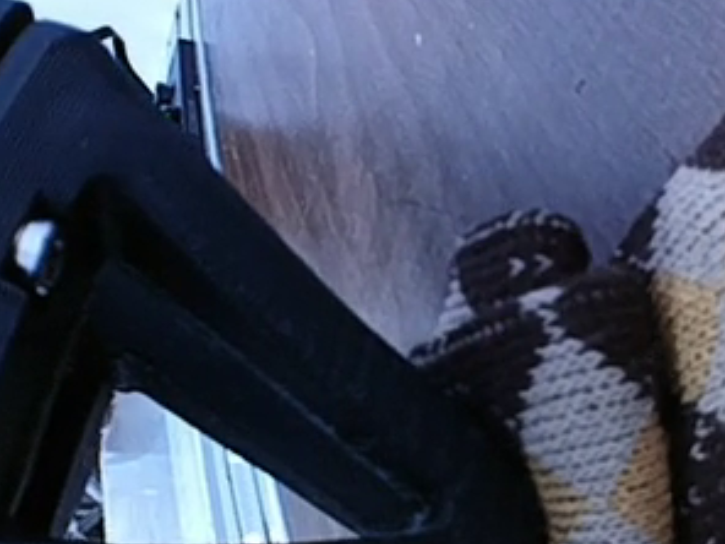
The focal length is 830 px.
From where the picture was taken, the point at (177, 52) is about 0.45 m away.
From where the picture was taken, the point at (351, 253) is about 0.19 m away.
From where the picture was taken, the point at (655, 542) is about 0.08 m away.
From where the picture was taken, the point at (282, 170) is about 0.25 m away.
